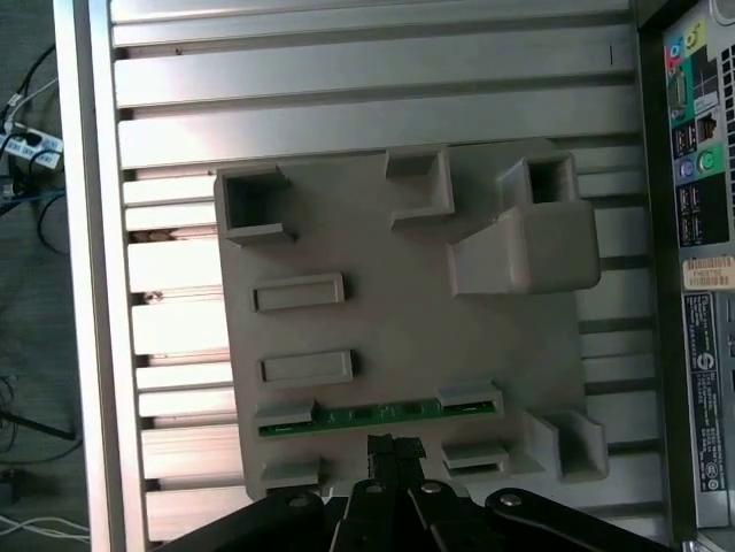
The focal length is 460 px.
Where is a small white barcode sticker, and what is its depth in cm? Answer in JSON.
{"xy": [713, 273], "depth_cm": 24.5}
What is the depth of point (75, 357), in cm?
111.4
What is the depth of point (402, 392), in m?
0.28
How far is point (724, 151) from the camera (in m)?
0.23
